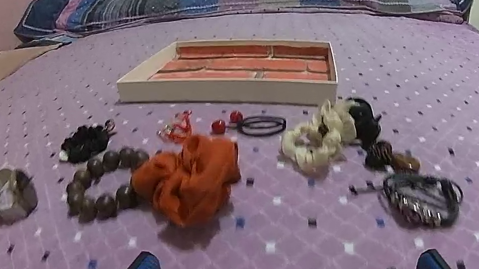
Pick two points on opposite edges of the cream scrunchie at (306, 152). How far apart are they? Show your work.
Actual span ≈ 7.0 cm
Edge pixels: (291, 159), (350, 116)
Span in pixels = sqrt((350 - 291)^2 + (159 - 116)^2) = 73 px
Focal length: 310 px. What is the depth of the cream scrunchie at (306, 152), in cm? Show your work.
Depth = focal length * actual span / span in pixels = 310 * 7.0 / 73 = 29.7 cm
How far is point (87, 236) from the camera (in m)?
0.21
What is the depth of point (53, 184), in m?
0.27
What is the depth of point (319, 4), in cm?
113.8
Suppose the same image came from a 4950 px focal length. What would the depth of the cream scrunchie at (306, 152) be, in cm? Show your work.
Depth = focal length * actual span / span in pixels = 4950 * 7.0 / 73 = 474.7 cm
